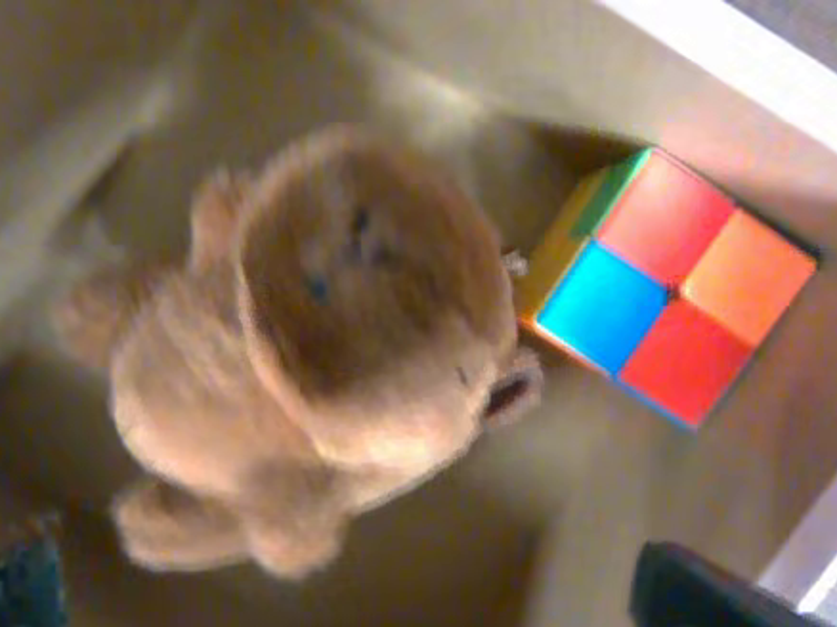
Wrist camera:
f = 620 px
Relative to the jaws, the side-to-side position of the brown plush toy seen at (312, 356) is 0.4 inches to the left.
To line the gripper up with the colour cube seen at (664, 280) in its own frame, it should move 2.9 inches to the right and 0.9 inches up.
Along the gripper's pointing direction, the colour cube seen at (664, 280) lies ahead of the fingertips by 2.8 inches.
